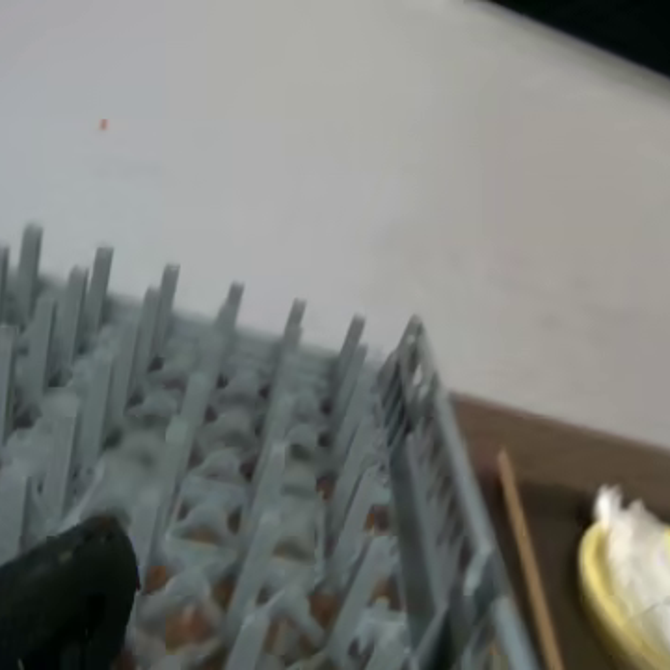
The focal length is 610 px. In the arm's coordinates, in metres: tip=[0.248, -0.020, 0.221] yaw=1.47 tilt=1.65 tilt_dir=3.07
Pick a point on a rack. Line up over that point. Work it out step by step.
Rack: at (181, 464)
Where the gripper would land: below the picture
Gap right in the picture ≈ -0.086 m
Gap up in the picture ≈ 0.257 m
Picture right, in the arm's axes = (cos(yaw), sin(yaw)) = (cos(1.47), sin(1.47)) = (0.101, 0.995)
Picture up, in the arm's axes = (-sin(yaw), cos(yaw)) = (-0.995, 0.101)
Move = gap right · picture right + gap up · picture up = -0.086 · (0.101, 0.995) + 0.257 · (-0.995, 0.101) = (-0.264, -0.060) m
Target = tip + move = (0.248, -0.020) + (-0.264, -0.060) = (-0.016, -0.080) m
Distance to move = √((-0.264)² + (-0.060)²) = 0.271 m
Lined up before the move (within 0.02 m)? 0.271 ≥ 0.02, so no
